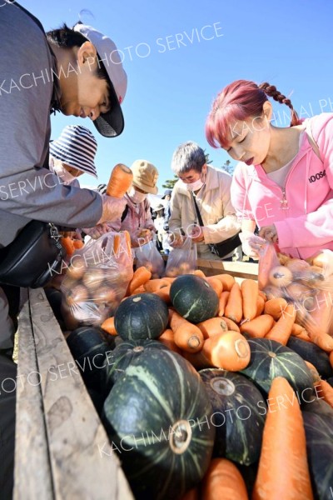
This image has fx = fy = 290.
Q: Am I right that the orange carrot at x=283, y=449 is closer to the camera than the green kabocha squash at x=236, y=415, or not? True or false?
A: True.
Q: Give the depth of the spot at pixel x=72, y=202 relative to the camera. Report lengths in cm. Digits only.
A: 64.2
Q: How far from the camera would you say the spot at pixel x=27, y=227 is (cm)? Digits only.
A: 62.7
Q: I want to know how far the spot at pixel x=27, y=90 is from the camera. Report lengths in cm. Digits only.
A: 51.9
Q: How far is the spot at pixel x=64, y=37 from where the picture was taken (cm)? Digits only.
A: 66.0
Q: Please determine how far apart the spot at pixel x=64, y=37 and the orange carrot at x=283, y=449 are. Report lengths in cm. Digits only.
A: 88.5
